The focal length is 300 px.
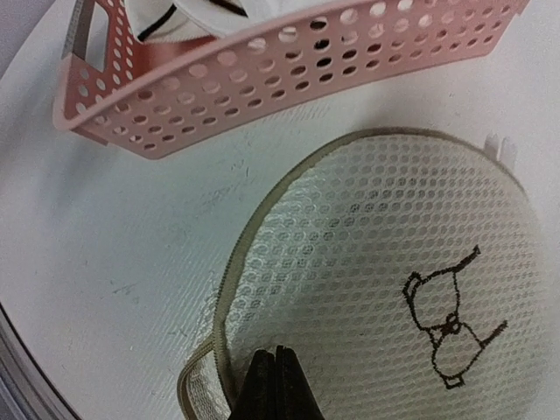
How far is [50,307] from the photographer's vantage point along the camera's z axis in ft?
0.682

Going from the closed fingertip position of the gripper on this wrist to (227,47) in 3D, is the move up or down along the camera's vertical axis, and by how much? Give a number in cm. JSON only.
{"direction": "up", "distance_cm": 12.0}

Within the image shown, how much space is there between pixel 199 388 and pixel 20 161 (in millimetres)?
314

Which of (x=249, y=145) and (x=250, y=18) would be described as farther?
(x=249, y=145)

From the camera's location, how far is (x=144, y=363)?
0.583 feet

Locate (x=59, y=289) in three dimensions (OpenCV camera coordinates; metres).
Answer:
(-0.185, 0.068, 0.208)

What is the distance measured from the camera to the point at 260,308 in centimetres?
11.6

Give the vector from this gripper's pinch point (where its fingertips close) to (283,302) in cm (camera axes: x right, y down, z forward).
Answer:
(0.3, -1.4, 2.4)

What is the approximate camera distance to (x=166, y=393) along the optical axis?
0.170 metres

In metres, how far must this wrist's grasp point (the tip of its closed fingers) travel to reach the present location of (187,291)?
0.102

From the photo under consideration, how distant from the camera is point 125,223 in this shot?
0.660 ft

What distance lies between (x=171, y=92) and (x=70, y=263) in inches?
6.87

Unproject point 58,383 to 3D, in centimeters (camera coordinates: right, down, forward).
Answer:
(-19.7, 15.8, 19.3)

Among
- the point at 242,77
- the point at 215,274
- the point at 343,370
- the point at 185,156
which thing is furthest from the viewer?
the point at 185,156

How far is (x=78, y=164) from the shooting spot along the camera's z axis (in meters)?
0.227

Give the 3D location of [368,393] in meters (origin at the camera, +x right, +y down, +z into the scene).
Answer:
(0.042, 0.081, 0.112)

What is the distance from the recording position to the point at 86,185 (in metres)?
0.219

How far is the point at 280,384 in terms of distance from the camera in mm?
72

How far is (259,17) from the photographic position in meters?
0.152

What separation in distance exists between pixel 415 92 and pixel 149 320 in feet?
0.763

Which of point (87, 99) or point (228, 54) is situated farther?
point (87, 99)

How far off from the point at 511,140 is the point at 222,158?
0.192 m

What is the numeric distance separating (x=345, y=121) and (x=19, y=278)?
333 millimetres

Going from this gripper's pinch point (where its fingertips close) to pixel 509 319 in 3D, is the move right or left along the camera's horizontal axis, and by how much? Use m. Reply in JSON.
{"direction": "right", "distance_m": 0.126}

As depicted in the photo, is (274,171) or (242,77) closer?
(242,77)

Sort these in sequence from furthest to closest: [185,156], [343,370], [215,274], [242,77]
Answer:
[185,156] → [215,274] → [242,77] → [343,370]

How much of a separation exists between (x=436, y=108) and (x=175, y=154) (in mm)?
178
